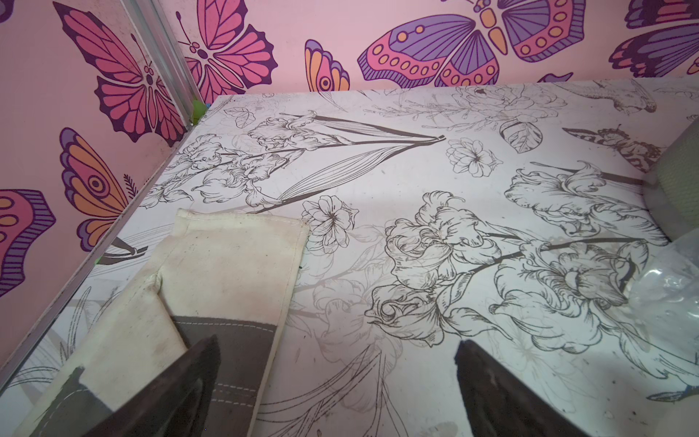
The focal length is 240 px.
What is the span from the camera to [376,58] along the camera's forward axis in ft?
1.24

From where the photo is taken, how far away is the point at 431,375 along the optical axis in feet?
0.49

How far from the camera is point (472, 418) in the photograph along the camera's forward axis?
0.282ft

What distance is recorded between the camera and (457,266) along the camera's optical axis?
0.19m

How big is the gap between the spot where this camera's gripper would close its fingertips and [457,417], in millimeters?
94

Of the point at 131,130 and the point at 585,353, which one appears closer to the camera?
the point at 585,353

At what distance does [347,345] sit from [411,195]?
5.64 inches

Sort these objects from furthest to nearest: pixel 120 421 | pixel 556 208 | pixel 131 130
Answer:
1. pixel 131 130
2. pixel 556 208
3. pixel 120 421

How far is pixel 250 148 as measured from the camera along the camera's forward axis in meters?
0.31

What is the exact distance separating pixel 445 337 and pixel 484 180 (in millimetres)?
161

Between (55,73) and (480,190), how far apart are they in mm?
445

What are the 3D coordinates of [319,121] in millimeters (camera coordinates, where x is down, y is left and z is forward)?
(-120, 26, 340)

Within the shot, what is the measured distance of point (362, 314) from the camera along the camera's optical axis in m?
0.17

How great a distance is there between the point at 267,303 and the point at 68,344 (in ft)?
0.45

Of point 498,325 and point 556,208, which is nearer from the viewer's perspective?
point 498,325

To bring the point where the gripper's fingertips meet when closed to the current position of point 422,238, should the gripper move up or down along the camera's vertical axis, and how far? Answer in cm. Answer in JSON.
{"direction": "up", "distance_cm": 3.1}

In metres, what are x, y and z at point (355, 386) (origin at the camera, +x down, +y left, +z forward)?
(0.097, -0.010, 0.147)

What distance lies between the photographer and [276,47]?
14.83 inches

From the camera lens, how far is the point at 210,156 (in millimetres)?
302

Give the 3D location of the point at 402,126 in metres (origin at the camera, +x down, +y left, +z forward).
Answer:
(-0.109, -0.085, 0.323)

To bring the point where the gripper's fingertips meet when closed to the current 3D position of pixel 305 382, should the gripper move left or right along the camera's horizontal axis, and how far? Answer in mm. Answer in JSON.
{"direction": "left", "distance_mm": 20}

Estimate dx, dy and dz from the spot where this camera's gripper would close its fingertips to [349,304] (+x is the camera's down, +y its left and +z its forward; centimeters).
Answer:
(1.1, -0.8, 8.3)

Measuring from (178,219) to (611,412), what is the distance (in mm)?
331

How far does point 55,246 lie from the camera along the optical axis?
25.1 centimetres

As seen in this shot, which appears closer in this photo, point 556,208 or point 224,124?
point 556,208

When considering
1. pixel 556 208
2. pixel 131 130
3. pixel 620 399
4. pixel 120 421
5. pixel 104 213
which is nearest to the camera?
pixel 120 421

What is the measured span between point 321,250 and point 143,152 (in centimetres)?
32.7
